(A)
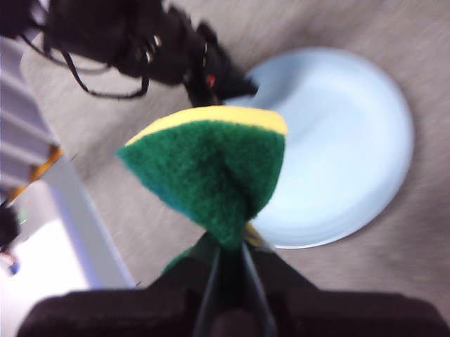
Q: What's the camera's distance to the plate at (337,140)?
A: 322 mm
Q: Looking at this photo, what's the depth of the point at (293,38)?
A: 393 mm
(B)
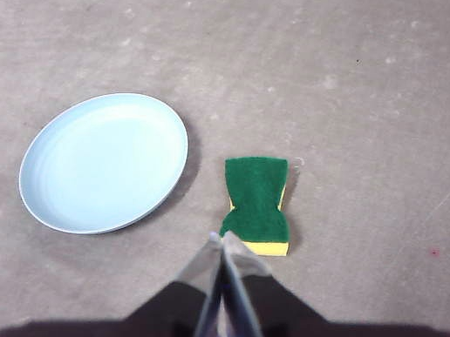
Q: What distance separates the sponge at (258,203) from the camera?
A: 392 mm
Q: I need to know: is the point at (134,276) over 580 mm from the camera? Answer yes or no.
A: no
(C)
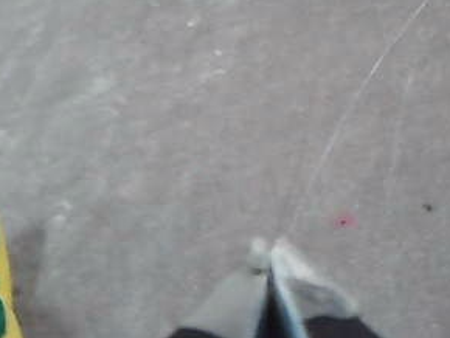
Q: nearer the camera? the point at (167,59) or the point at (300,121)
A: the point at (300,121)
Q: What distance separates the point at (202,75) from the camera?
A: 459 mm
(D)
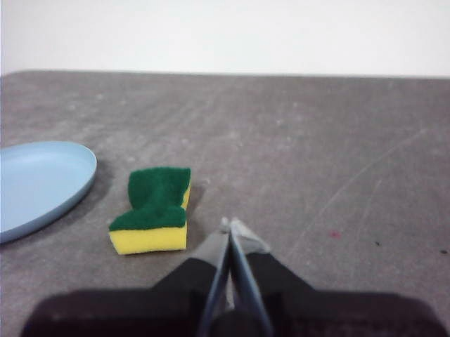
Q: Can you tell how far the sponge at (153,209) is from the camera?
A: 292 mm
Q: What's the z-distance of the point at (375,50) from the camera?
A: 696 mm
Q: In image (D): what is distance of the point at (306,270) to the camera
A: 270 mm
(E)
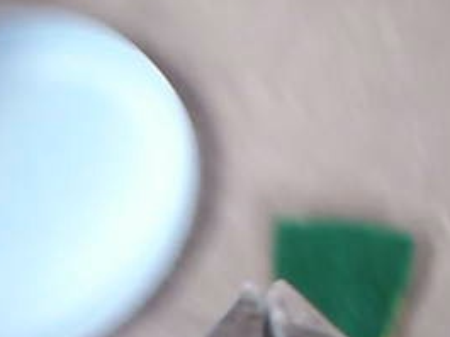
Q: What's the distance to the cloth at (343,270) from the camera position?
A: 346 mm
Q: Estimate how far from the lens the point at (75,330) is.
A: 376 mm
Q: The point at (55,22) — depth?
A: 444 mm
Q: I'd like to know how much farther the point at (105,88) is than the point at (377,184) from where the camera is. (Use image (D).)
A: 375 mm
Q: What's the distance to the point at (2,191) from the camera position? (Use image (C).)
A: 425 mm
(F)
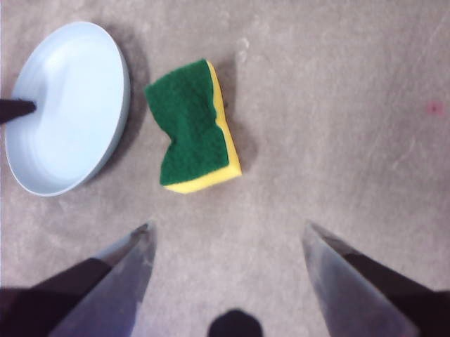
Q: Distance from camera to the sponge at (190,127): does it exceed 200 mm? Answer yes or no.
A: yes
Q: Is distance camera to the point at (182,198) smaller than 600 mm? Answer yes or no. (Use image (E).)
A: yes
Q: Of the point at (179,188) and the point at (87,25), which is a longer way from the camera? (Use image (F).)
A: the point at (87,25)
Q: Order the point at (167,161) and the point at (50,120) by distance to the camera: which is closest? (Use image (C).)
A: the point at (167,161)
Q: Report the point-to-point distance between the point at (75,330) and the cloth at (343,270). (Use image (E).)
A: 134 mm
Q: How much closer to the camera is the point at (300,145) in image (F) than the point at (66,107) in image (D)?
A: 391 mm
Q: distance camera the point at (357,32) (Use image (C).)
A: 437 mm
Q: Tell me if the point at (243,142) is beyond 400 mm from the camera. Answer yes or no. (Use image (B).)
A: yes
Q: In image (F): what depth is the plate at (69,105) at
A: 382 mm
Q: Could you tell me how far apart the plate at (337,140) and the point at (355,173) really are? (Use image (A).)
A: 40 mm
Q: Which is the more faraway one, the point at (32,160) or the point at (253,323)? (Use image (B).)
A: the point at (32,160)
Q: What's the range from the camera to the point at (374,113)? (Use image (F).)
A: 233 mm
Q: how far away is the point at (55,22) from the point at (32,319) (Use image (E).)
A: 168 mm
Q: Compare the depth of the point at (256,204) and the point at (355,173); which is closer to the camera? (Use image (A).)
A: the point at (256,204)
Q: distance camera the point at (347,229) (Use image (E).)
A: 353 mm
